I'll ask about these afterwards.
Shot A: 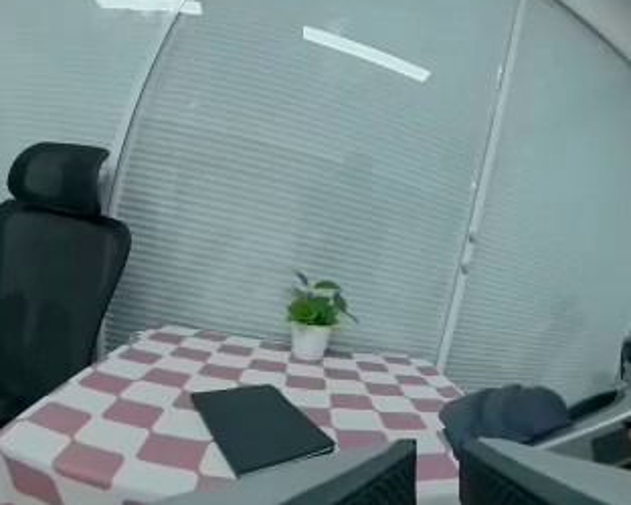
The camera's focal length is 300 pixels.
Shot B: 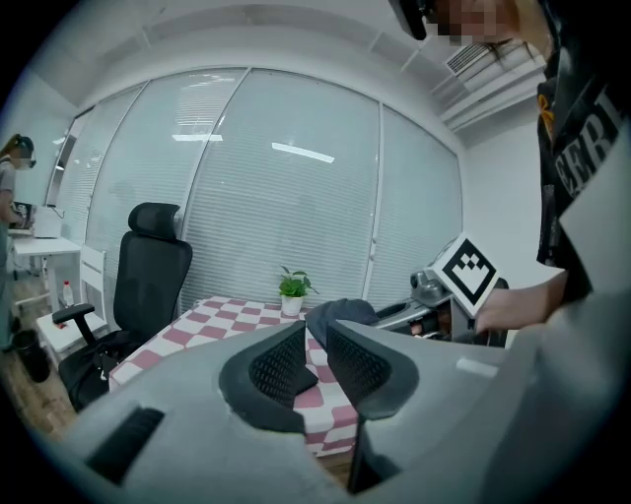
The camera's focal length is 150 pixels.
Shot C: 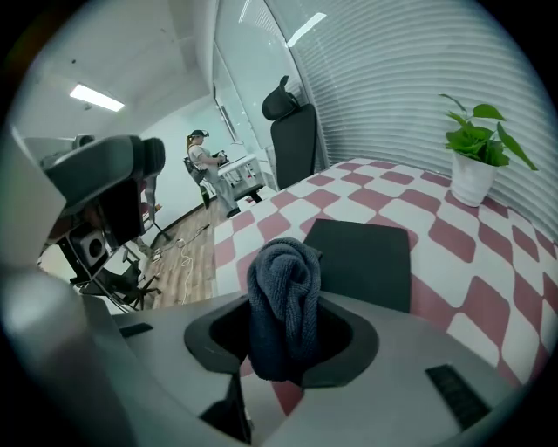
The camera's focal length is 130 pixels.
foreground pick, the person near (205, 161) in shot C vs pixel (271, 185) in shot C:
Pixel (271, 185) in shot C
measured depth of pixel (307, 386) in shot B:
26.1 cm
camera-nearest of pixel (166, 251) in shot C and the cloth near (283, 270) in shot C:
The cloth near (283, 270) in shot C
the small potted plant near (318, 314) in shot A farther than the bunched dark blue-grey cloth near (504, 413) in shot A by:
64.0 cm
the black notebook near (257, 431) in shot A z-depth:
42.5 cm
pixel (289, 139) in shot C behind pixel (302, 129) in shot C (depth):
12.6 cm
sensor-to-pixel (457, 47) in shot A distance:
91.4 cm
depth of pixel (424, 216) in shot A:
92.1 cm
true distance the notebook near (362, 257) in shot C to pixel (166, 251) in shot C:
332.7 cm
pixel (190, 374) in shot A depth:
60.5 cm
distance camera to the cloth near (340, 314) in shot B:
16.7 cm
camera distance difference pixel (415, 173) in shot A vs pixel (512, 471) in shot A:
86.1 cm
